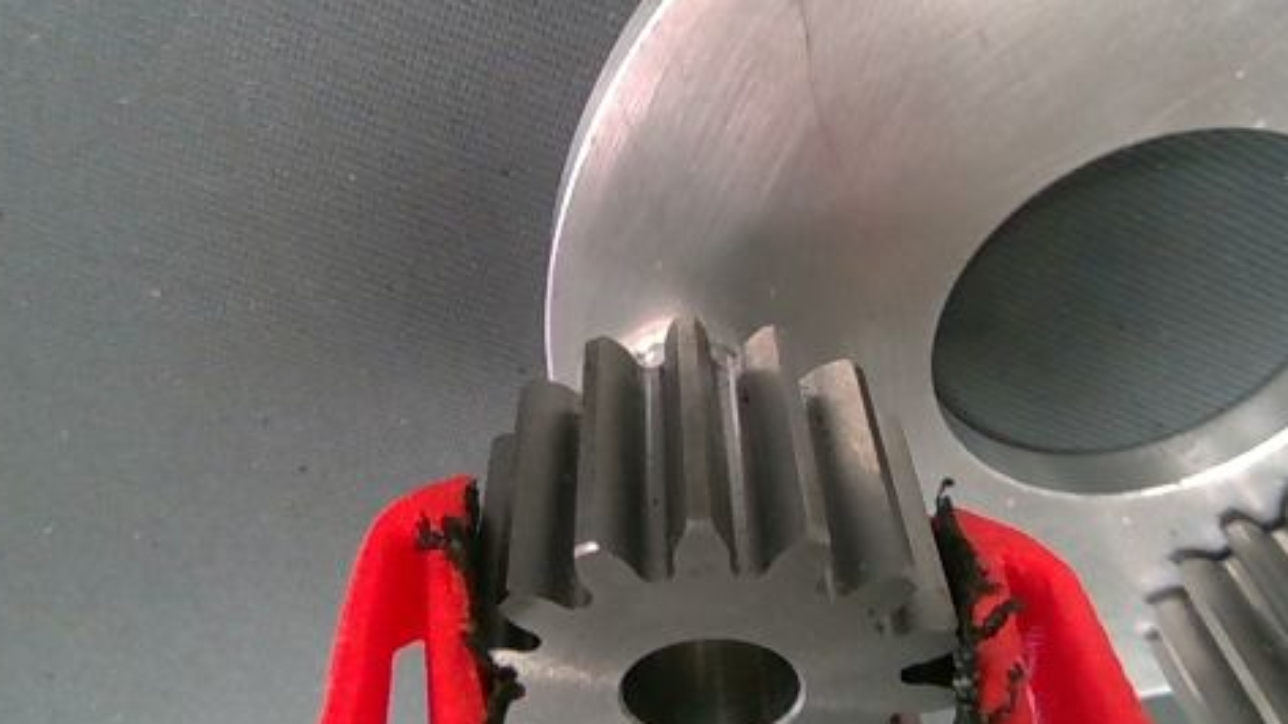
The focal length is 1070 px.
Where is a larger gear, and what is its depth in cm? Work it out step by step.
Pixel: (717, 575)
Edges: (500, 608), (929, 531)
Apparent size = √((929 - 500)² + (608 - 531)²) = 436 px
Actual size ≈ 3.5 cm
Depth = focal length × actual size / apparent size = 1070 × 3.5 / 436 = 8.6 cm
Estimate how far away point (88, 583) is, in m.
0.150
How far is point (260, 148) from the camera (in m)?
0.115
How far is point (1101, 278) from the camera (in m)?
0.126
